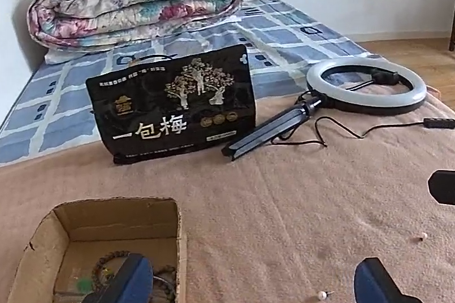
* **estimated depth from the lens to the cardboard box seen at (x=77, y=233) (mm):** 392
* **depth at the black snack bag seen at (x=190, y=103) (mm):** 497
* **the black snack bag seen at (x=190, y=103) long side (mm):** 235
